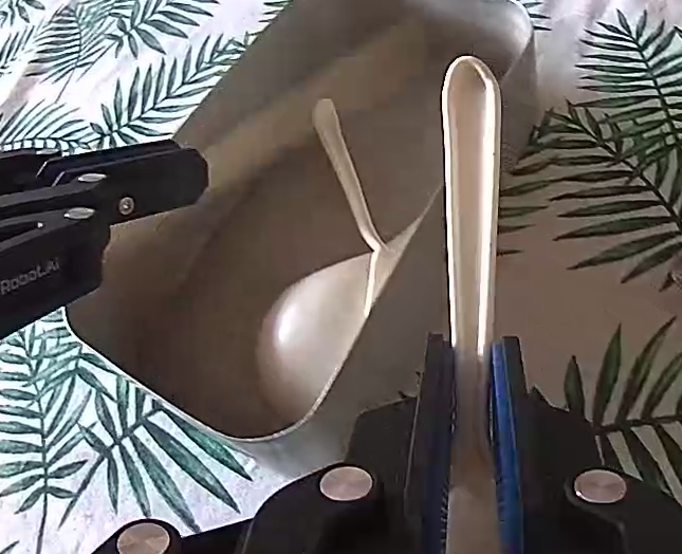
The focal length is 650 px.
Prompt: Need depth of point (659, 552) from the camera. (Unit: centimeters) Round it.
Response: ~7 cm

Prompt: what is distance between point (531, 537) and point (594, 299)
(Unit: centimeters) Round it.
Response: ~18 cm

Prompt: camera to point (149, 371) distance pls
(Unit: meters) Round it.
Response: ~0.27 m

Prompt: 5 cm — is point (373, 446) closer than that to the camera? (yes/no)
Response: No

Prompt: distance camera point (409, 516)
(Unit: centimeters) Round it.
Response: ~8 cm

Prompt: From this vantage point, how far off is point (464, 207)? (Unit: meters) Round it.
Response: ~0.14 m

